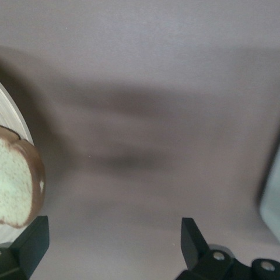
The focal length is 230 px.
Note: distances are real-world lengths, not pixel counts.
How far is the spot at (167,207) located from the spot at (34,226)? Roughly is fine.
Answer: I'd say 247 mm.
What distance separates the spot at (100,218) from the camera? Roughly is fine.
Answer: 356 mm, roughly.
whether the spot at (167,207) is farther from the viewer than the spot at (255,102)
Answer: yes
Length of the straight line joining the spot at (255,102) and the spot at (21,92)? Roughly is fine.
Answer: I get 310 mm.
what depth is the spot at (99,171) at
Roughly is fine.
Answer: Somewhere near 331 mm.
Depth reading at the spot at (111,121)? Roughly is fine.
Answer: I'd estimate 307 mm.
